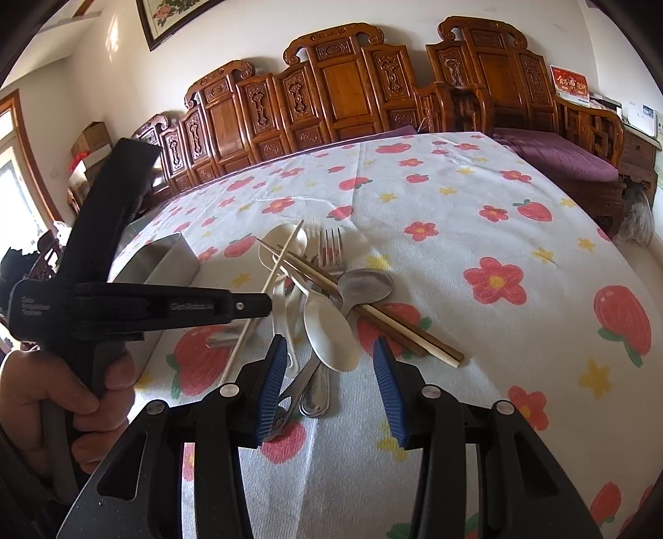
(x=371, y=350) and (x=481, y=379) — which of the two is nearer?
(x=481, y=379)

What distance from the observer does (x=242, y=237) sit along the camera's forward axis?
347mm

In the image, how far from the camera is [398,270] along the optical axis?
8.46 inches

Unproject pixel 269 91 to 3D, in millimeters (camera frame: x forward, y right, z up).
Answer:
(1050, -318, 989)

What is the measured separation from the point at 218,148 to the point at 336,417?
156.5 cm

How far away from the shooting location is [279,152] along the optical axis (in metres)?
1.222

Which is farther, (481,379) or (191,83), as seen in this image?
(191,83)

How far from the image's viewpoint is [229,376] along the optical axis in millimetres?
178

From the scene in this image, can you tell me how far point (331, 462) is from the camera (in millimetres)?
117

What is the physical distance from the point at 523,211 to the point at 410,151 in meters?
0.288

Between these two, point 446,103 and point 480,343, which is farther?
point 446,103

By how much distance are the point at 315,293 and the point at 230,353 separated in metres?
0.090

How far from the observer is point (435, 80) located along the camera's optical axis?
0.867 meters

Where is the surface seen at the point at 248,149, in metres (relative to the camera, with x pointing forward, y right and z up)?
(1.239, -0.456, 0.723)

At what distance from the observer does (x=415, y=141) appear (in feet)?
1.626

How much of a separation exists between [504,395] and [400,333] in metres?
0.083

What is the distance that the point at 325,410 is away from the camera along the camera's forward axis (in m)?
0.142

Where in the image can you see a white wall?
(257, 36)
